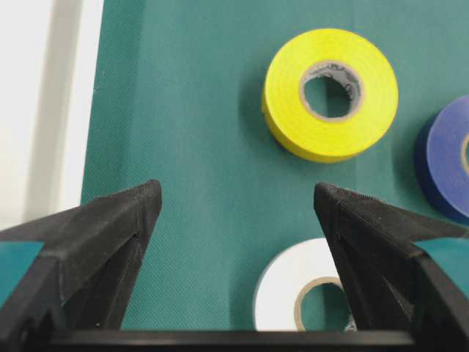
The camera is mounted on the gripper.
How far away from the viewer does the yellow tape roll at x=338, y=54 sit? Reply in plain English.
The camera is 26.2cm from the yellow tape roll at x=338, y=54.
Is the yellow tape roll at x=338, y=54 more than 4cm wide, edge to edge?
Yes.
